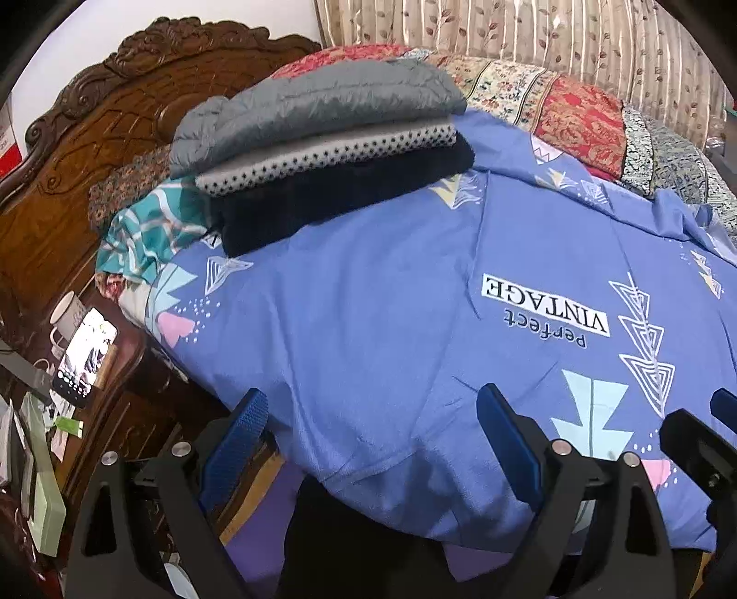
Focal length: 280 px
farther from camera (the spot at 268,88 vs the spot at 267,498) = spot at 267,498
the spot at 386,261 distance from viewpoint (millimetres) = 338
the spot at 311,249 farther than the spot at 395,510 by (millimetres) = 188
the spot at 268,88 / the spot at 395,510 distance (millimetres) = 556
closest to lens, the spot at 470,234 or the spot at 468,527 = spot at 468,527
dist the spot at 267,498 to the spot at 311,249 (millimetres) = 701
